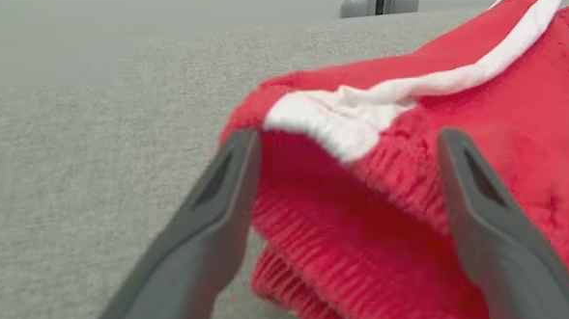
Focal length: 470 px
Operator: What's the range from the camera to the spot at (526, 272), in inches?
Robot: About 2.6 in
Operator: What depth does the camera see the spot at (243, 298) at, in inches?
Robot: About 6.3 in
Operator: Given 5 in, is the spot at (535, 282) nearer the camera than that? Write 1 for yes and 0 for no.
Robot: 1
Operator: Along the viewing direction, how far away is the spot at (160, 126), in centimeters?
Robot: About 23.7 cm
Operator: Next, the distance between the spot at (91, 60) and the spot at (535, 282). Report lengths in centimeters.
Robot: About 29.2 cm
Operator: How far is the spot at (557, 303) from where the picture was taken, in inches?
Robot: About 2.4 in
